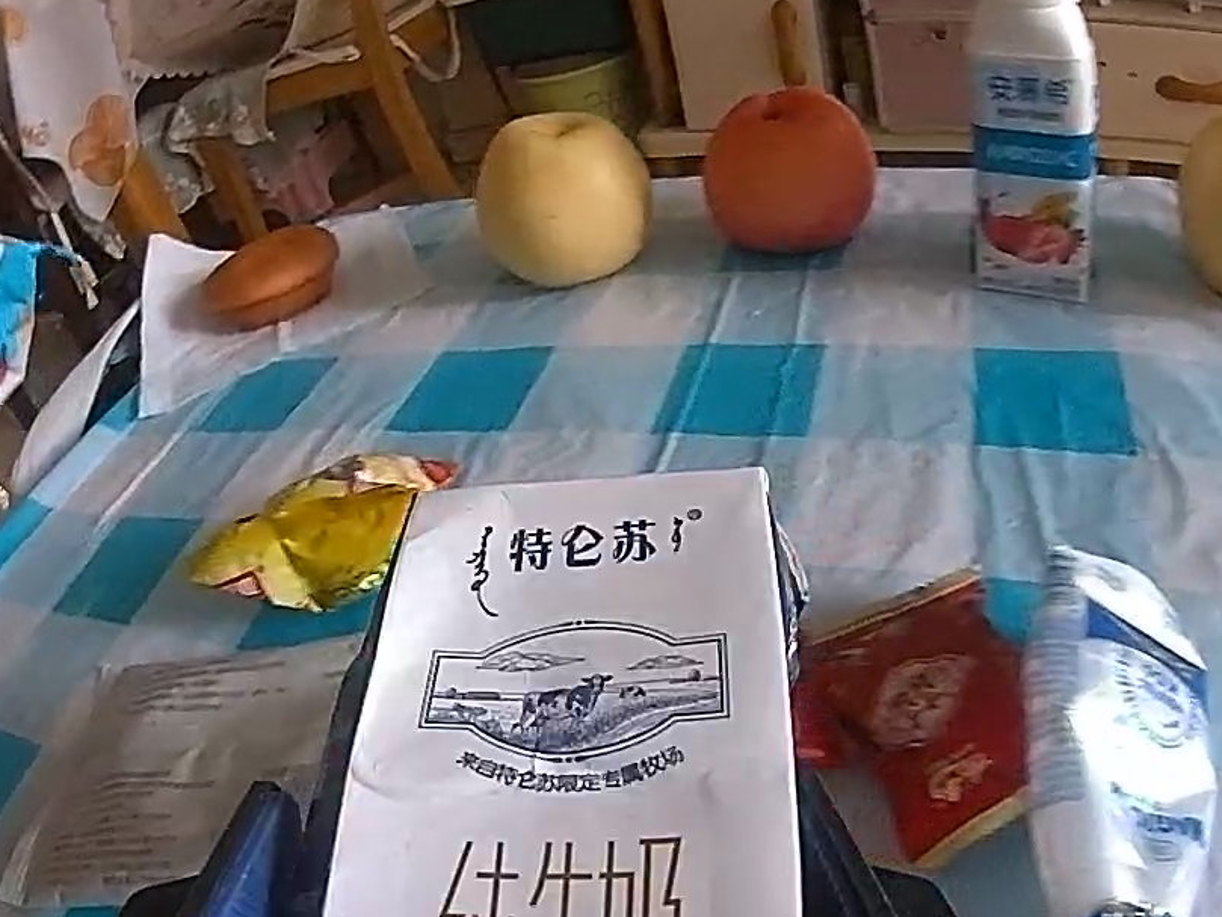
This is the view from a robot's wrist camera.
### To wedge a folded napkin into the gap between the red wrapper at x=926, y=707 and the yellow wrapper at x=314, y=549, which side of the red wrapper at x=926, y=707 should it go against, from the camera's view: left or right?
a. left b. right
a. left

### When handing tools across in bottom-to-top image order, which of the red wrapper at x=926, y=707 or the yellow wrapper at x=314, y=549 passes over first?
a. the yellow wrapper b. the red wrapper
b. the red wrapper

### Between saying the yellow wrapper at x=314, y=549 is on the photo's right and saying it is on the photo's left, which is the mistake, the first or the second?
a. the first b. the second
a. the first

